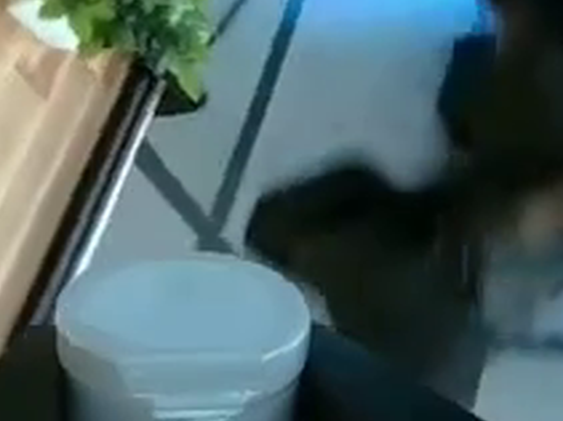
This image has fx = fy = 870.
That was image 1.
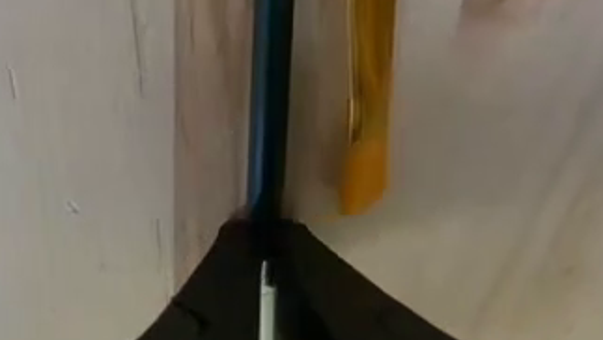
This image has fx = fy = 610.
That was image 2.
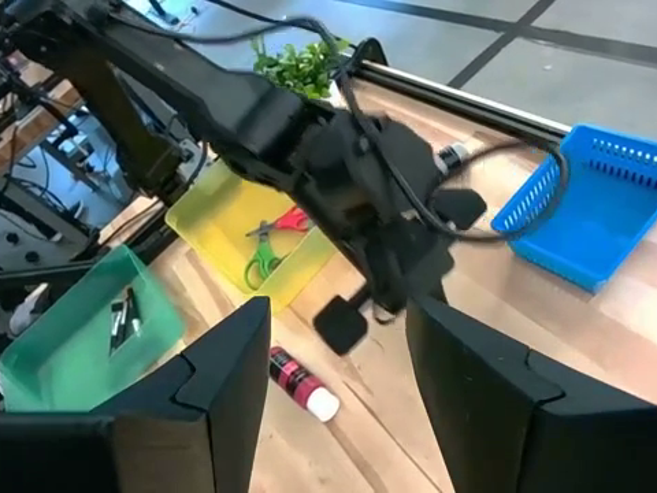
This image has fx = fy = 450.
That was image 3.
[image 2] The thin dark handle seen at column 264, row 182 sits 0.09 m from the camera.
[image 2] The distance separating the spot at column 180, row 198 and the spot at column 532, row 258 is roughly 0.06 m.
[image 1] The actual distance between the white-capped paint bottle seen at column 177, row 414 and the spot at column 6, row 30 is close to 0.55 m.
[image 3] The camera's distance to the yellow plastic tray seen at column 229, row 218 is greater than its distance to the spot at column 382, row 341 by 0.22 m.
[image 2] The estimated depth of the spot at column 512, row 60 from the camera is 0.09 m.
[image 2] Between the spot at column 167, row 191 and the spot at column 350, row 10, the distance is 0.04 m.
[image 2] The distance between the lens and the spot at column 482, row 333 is 0.12 m.
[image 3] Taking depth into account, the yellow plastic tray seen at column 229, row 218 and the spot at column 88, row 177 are 1.87 m apart.
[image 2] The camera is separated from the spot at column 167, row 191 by 0.09 m.
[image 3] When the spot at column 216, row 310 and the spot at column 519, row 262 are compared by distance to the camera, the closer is the spot at column 519, row 262.
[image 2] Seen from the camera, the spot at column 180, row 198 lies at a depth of 0.09 m.
